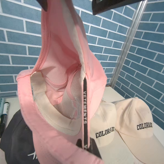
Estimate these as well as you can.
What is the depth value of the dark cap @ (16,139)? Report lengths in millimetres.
217 millimetres
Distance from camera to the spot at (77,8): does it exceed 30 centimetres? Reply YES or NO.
YES
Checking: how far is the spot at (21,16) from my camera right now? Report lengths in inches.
13.6 inches
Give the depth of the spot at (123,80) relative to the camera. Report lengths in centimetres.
67.4 centimetres
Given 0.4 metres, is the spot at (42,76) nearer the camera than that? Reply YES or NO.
YES
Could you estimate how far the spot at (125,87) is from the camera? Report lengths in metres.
0.661 metres
